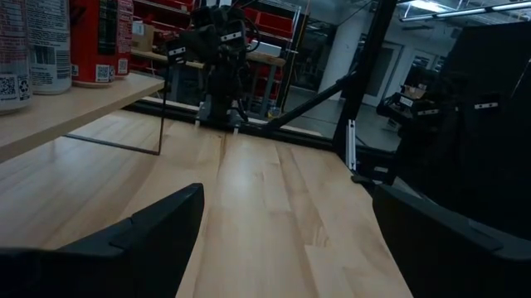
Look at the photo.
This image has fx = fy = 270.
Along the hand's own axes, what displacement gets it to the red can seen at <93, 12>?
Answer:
201 mm left, 99 mm up, 226 mm forward.
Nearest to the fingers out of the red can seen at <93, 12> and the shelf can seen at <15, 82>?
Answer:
The shelf can.
